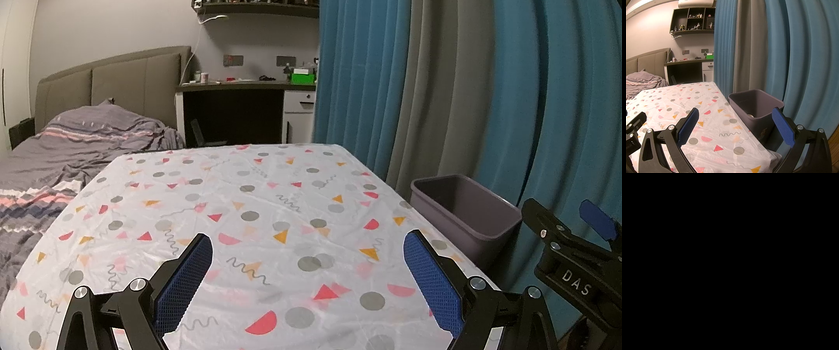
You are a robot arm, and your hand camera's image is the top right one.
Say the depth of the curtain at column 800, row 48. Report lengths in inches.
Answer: 10
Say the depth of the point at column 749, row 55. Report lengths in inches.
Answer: 23
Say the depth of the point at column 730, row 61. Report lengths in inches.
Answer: 29
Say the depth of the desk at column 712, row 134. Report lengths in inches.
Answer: 11
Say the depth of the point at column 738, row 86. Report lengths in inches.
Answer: 27
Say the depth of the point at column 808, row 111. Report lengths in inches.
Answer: 9
